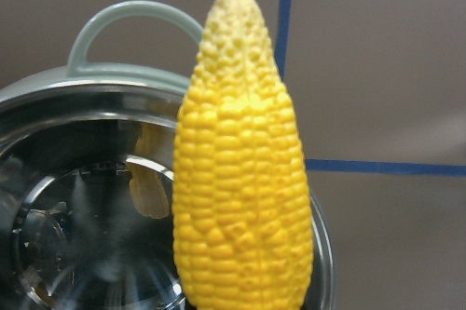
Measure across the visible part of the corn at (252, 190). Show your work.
Physical size ≈ 4.2 cm
Endpoints: (174, 193), (308, 189)
Size in pixels = sqrt((308 - 174)^2 + (193 - 189)^2) = 134 px
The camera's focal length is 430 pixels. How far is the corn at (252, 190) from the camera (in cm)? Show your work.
Depth = focal length * physical size / size in pixels = 430 * 4.2 / 134 = 13.5 cm
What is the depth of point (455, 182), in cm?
41.2
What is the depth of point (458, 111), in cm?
39.4
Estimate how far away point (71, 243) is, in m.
0.305
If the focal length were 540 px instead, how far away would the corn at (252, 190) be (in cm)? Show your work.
Depth = focal length * physical size / size in pixels = 540 * 4.2 / 134 = 16.9 cm
